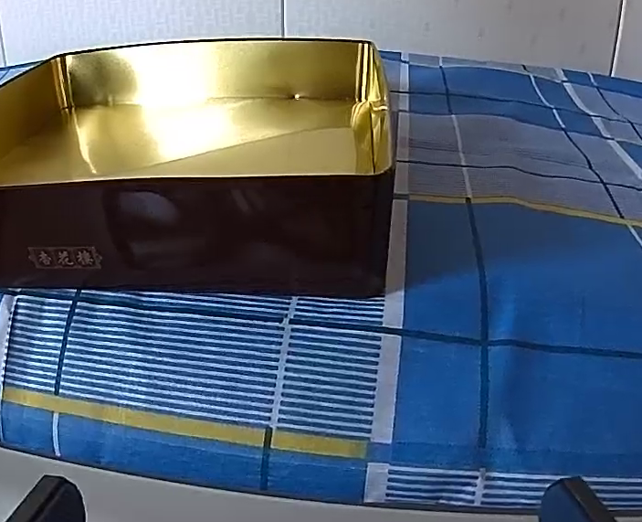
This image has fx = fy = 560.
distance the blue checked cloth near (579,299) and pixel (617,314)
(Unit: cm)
1.8
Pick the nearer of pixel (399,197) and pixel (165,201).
pixel (165,201)
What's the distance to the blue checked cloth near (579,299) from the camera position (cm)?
21.3
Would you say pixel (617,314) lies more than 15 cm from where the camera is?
yes
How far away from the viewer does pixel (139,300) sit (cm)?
21.9
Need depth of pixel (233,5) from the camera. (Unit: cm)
60.0
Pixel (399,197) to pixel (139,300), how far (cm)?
13.6
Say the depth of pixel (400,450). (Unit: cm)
18.2
